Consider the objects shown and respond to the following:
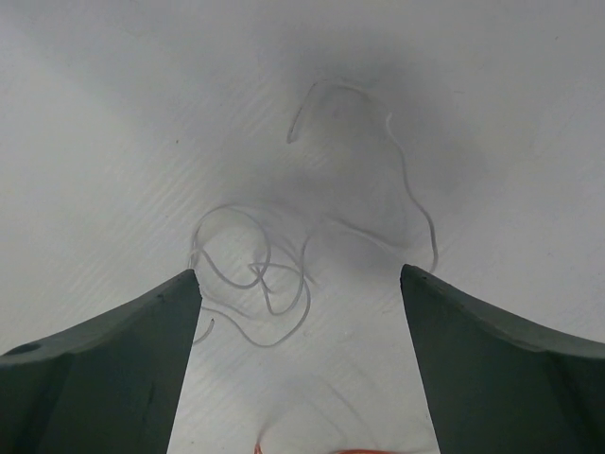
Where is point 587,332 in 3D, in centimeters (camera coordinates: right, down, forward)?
(15.2, 5.4, 19.6)

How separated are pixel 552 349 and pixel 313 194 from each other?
13.8 cm

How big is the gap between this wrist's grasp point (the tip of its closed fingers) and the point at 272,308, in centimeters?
6.6

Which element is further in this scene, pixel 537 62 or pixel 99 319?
pixel 537 62

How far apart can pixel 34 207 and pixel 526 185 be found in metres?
0.27

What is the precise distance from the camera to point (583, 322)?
0.20m

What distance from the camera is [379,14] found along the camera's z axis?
17.0 cm

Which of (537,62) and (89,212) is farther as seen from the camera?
(89,212)

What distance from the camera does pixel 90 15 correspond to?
0.595 feet

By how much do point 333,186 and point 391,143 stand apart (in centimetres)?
3.6

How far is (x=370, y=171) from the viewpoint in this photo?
18.6cm

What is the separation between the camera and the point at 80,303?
0.718 feet

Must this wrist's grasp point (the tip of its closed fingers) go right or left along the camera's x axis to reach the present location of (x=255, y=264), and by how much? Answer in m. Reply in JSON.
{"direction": "left", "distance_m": 0.025}

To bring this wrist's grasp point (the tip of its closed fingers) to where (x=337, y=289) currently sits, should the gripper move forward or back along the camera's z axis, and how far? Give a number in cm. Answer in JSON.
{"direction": "forward", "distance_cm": 5.3}

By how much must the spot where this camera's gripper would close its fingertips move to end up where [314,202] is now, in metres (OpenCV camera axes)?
(0.007, -0.033, 0.043)

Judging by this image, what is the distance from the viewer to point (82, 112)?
19.2cm

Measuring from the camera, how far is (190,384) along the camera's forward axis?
8.84 inches

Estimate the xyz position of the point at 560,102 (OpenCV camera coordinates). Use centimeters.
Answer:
(12.1, -6.1, 17.2)

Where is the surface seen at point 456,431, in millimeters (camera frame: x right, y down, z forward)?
(41, 54, 99)

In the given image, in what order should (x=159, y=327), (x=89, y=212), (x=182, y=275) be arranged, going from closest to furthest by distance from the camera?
1. (x=159, y=327)
2. (x=182, y=275)
3. (x=89, y=212)

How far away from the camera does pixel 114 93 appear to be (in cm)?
18.9

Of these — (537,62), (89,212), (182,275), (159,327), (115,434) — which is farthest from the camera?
(89,212)

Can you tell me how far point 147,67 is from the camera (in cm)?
18.4

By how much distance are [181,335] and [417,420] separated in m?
0.16

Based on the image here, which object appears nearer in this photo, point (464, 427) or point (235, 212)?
point (464, 427)

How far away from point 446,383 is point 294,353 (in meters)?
0.12
